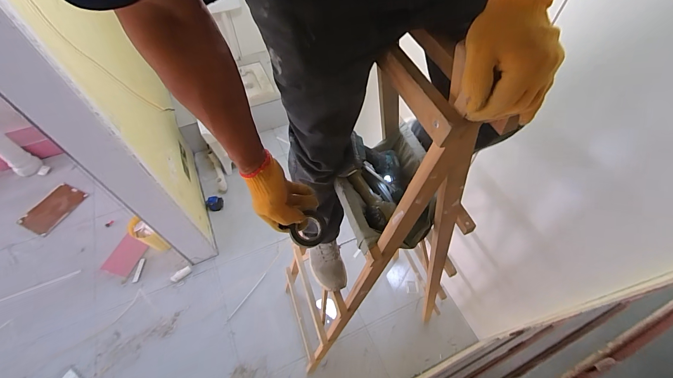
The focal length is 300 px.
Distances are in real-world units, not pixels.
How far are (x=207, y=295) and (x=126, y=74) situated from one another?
3.810 feet

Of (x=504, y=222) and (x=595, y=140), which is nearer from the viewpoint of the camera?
(x=595, y=140)

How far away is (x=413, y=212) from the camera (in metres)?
0.553

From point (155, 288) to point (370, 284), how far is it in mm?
1373

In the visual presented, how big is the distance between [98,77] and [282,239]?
1.247 meters

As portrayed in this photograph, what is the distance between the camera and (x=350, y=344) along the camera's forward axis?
157.9 cm

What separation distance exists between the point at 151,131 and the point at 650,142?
1.873m

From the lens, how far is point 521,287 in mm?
1190

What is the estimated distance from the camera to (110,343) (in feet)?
4.694

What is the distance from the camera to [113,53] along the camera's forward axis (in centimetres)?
108.2

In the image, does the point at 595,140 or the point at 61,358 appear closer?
the point at 595,140

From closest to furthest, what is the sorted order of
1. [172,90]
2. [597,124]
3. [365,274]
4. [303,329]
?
1. [172,90]
2. [365,274]
3. [597,124]
4. [303,329]

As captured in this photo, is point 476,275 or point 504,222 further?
point 476,275

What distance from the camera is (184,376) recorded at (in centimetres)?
140.8

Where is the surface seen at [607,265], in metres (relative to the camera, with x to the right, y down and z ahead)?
(0.822, 0.232, 0.920)

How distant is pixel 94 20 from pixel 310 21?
3.314 ft

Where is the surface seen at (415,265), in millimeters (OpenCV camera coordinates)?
(399, 387, 1532)

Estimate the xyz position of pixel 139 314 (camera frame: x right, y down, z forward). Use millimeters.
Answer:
(-991, 632, 1524)

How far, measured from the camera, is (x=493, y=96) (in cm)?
33.8

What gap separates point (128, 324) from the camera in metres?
1.498

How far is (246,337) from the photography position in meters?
1.573

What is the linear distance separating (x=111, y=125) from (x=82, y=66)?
8.14 inches

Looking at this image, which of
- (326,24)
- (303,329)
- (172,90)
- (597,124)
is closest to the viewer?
(172,90)
